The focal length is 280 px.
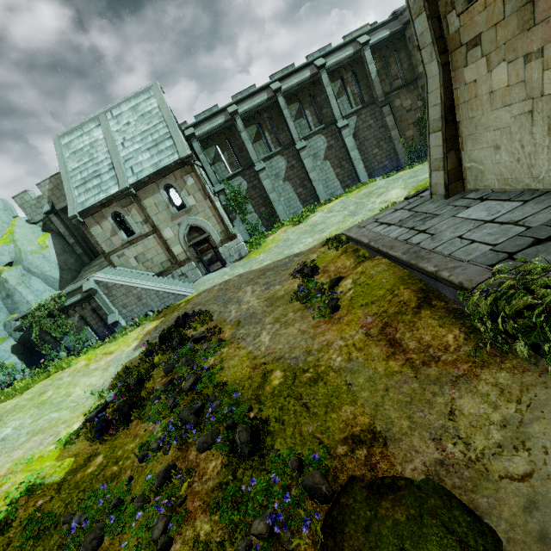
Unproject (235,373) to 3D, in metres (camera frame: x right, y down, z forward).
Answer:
(-1.12, 2.73, 7.70)

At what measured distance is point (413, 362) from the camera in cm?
523

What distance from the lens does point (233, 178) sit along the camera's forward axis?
74.7ft

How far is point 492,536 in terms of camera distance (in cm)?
284

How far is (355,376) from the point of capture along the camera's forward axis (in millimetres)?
5625

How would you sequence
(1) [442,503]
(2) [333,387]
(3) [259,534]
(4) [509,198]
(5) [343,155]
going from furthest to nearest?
(5) [343,155]
(4) [509,198]
(2) [333,387]
(3) [259,534]
(1) [442,503]

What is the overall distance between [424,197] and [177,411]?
34.1 feet

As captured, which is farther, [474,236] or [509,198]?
[509,198]

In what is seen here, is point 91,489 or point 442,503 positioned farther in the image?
point 91,489

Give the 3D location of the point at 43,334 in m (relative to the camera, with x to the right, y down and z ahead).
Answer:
(-14.87, 3.78, 17.66)

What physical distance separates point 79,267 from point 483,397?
86.6 feet

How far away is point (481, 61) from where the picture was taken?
6656 mm

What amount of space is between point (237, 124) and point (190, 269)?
1182 centimetres

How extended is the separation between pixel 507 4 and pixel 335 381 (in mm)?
8615

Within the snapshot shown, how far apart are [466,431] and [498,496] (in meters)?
0.82

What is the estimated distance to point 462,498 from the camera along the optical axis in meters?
3.26

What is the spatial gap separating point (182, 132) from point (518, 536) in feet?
82.4

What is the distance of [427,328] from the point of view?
554cm

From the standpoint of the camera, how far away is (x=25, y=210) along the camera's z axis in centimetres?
2195

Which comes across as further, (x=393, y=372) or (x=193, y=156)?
(x=193, y=156)

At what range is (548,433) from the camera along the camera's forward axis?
325 cm

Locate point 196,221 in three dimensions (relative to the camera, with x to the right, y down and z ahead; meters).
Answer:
(-5.41, -3.70, 18.94)

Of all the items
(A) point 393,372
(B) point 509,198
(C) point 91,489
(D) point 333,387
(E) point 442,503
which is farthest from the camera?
(B) point 509,198
